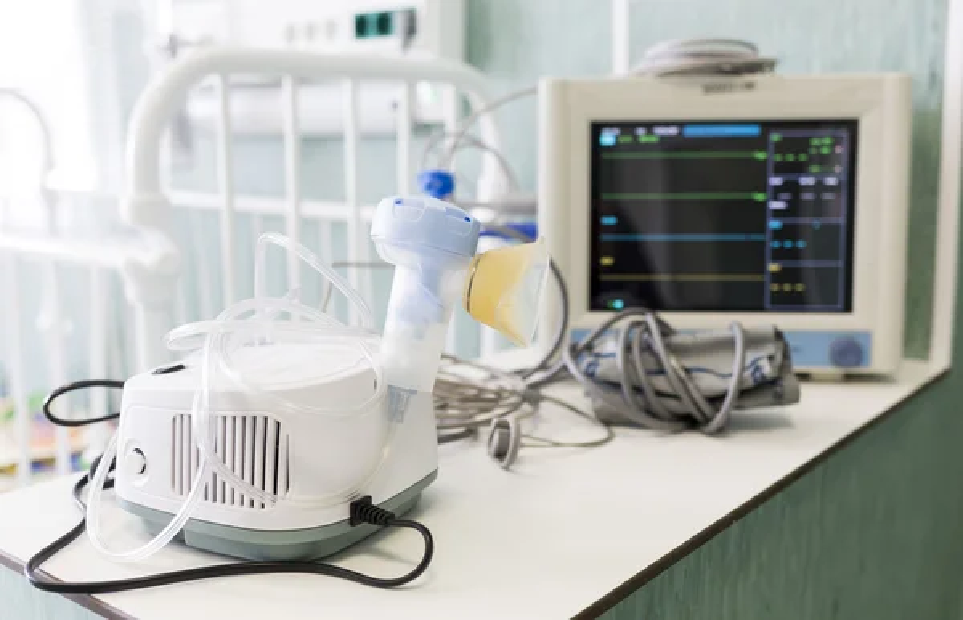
**Check which of the coiled grey cable @ [637, 375] and the clear plastic tubing is farther from the camera.**
coiled grey cable

**Between the patient monitor and the black electrical cable @ [207, 572], which is at greater depth?**
patient monitor

**Could you estimate how far the transparent nebulizer cup @ [445, 280] is from the camera? In inches, please.**
35.3

